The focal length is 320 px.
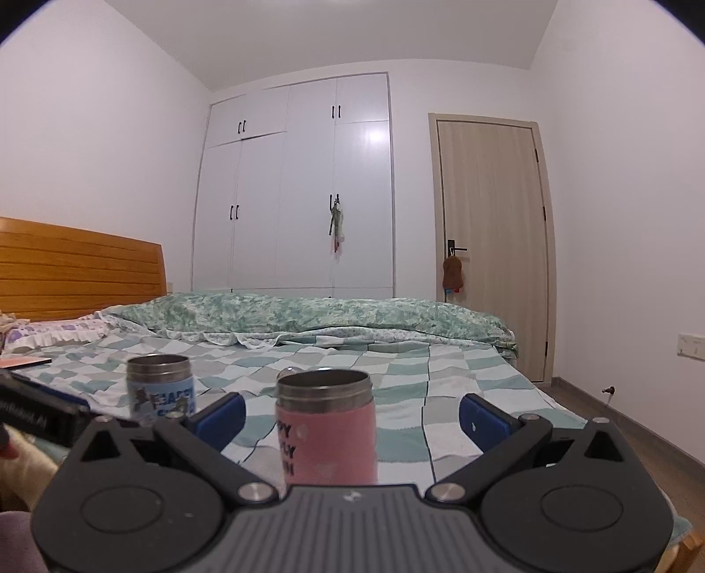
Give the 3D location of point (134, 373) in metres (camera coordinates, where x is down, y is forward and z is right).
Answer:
(0.057, 0.282, -0.227)

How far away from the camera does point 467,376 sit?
627 millimetres

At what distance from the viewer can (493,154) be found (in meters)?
2.126

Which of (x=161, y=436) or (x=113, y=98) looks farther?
(x=113, y=98)

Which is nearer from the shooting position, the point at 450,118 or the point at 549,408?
the point at 549,408

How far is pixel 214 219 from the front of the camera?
2.577m

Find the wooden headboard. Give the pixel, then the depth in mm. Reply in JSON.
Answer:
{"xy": [79, 269], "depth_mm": 1365}

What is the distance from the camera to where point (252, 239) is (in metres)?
2.511

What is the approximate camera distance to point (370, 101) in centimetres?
227.6

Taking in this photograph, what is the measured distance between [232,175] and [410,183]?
4.972ft

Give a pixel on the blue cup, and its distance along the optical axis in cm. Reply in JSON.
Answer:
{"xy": [161, 388], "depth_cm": 28.7}

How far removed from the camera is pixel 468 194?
218.6cm

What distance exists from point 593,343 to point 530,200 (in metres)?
1.158

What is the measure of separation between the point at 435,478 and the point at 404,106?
2.720 metres

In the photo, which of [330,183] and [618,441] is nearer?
[618,441]

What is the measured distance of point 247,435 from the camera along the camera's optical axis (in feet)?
1.257

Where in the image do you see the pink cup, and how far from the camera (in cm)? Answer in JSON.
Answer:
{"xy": [326, 427], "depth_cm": 22.6}

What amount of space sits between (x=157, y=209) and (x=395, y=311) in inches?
82.87

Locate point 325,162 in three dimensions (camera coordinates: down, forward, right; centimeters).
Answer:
(-122.8, 236.8, -21.2)

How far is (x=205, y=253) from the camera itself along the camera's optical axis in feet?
8.551
